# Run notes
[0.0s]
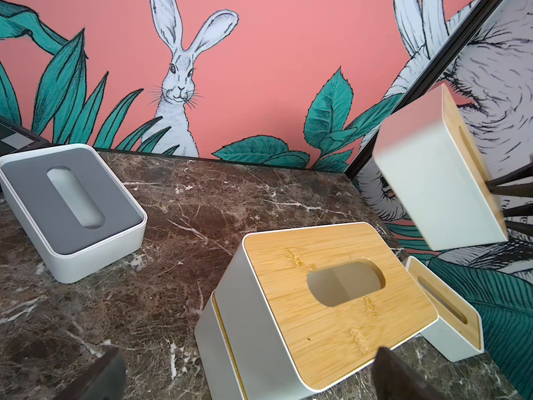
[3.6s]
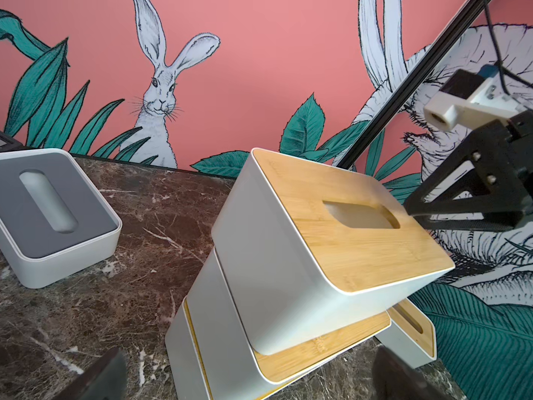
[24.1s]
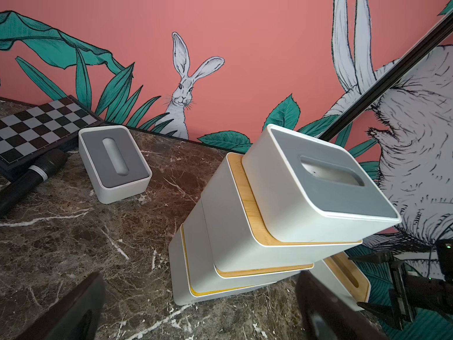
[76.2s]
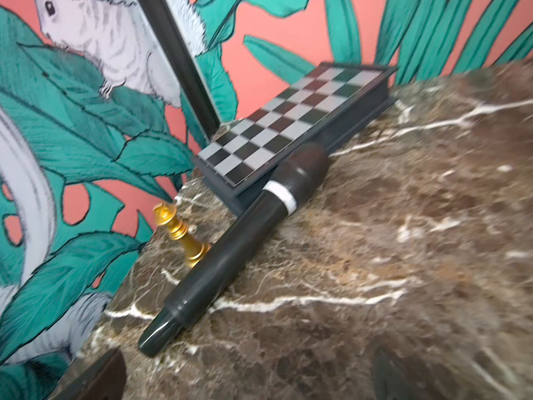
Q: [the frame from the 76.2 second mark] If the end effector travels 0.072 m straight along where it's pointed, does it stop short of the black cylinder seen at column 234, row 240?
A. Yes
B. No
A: A
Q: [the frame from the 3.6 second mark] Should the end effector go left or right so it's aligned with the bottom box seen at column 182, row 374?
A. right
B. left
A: B
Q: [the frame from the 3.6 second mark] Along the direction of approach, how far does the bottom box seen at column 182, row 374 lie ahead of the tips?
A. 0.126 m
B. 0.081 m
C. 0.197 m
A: A
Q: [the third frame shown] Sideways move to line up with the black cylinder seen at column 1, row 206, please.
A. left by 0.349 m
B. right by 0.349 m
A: A
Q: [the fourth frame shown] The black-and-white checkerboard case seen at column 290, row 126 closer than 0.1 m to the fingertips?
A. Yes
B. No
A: B
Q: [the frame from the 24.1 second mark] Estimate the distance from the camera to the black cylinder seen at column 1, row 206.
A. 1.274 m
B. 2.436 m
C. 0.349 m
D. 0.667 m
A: C
